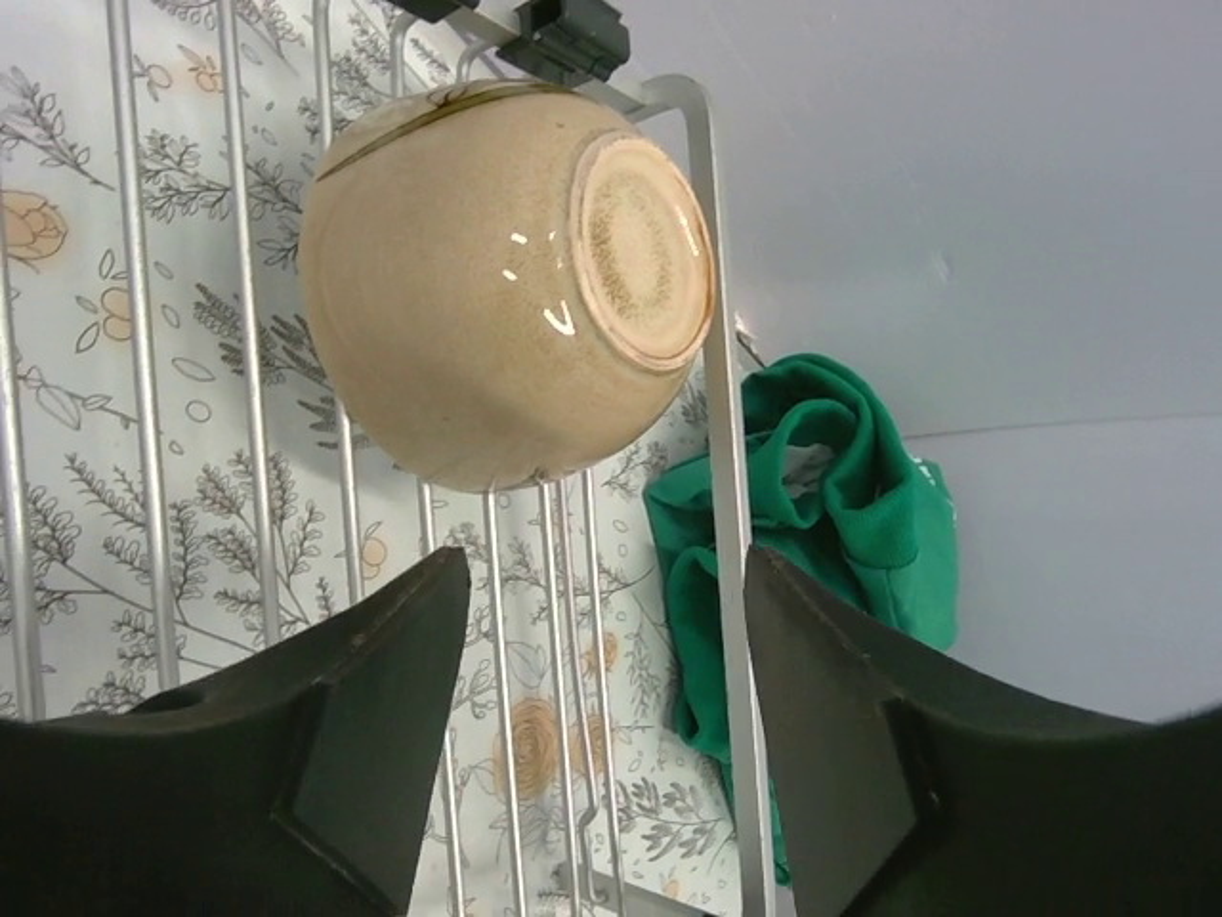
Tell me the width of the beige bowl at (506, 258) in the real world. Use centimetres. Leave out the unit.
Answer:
10.4
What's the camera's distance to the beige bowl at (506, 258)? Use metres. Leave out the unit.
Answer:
0.158
